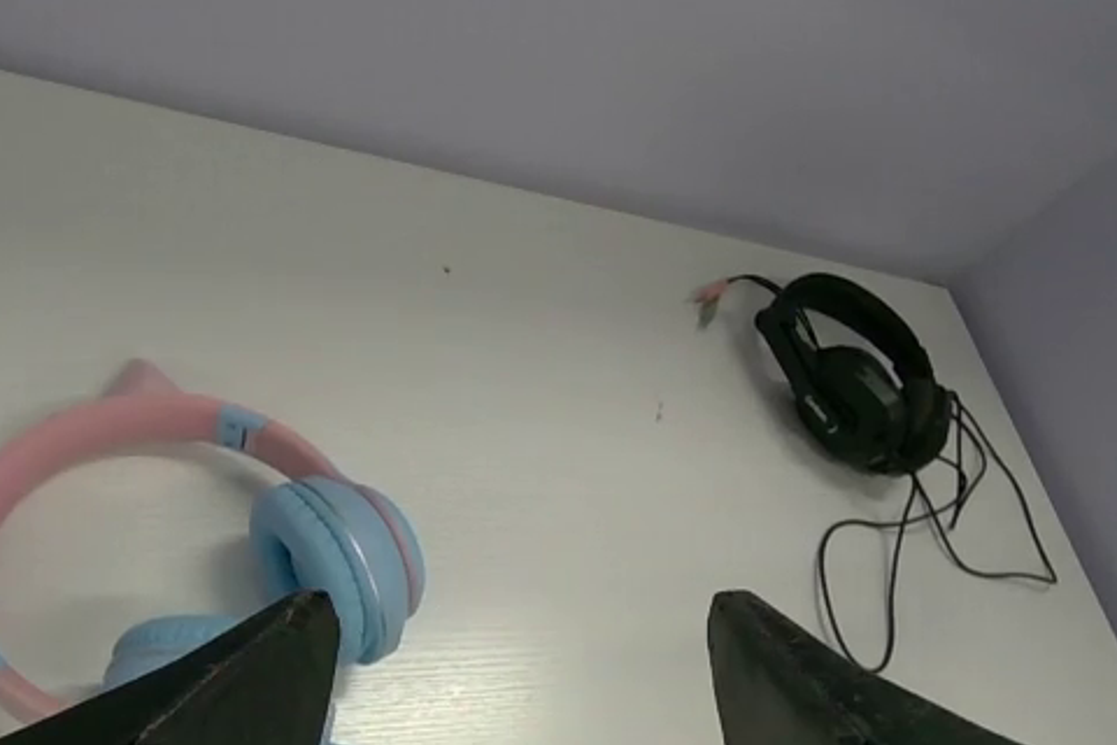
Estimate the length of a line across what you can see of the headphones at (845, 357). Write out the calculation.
True size ≈ 18.4 cm
Endpoints: (799, 277), (913, 472)
Apparent size = √((913 - 799)² + (472 - 277)²) = 226 px
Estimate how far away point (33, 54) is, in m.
0.504
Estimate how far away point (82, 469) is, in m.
0.418
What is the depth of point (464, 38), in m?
0.561
